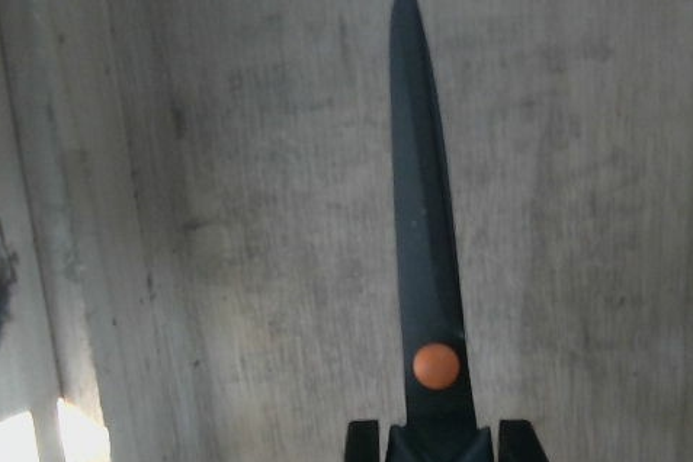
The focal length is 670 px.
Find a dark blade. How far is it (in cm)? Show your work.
Position in the image: (442, 417)
Endpoints: (395, 222), (451, 219)
Size in the image = sqrt((451 - 395)^2 + (222 - 219)^2) = 56 px
True size: about 1.2 cm
Distance from the camera = focal length * true size / size in the image = 670 * 1.2 / 56 = 14.4 cm
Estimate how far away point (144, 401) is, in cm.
18.1
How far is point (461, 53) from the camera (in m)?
0.18
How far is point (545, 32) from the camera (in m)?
0.18
